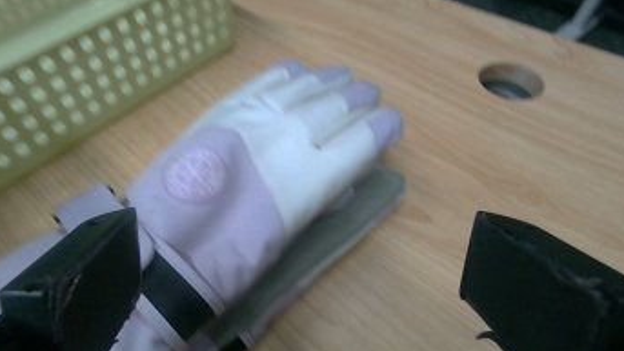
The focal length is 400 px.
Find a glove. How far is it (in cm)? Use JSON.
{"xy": [266, 162], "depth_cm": 19.5}
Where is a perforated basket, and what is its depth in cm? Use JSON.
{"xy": [39, 62], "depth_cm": 25.3}
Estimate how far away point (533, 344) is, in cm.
7.2
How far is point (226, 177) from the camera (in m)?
0.186
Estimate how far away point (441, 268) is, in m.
0.233
